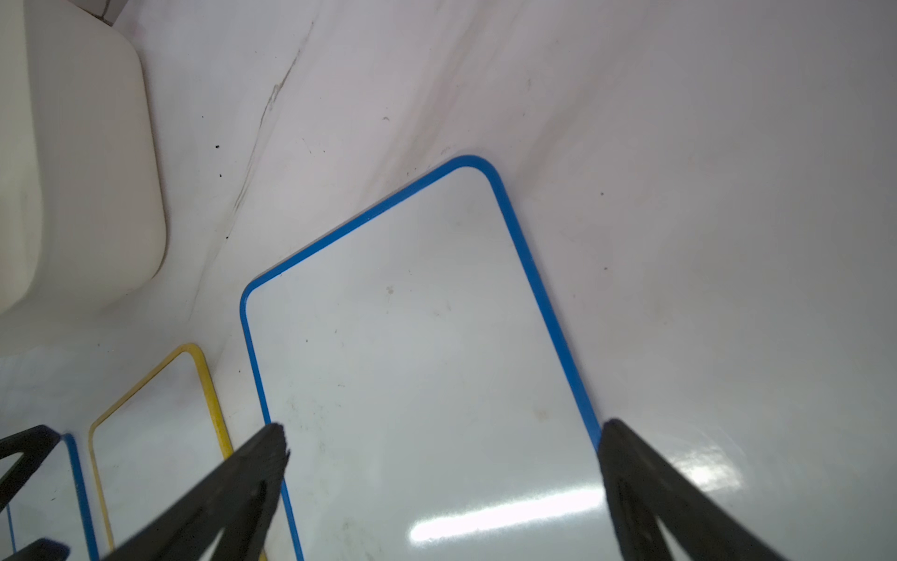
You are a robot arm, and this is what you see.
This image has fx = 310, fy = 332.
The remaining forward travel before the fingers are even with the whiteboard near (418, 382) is 3.1 in.
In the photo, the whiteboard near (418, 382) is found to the left of the gripper.
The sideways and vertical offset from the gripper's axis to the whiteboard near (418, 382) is 0.5 in to the left and 2.1 in down.
